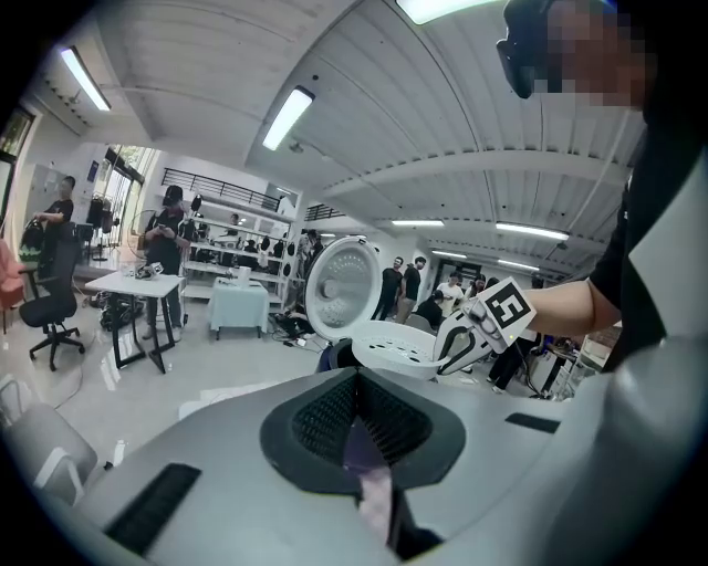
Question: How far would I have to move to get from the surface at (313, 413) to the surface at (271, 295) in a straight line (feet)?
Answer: 12.4ft

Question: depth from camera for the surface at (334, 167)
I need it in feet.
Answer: 8.7ft

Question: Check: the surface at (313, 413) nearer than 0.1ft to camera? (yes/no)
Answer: No

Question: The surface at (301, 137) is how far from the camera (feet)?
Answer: 6.3ft

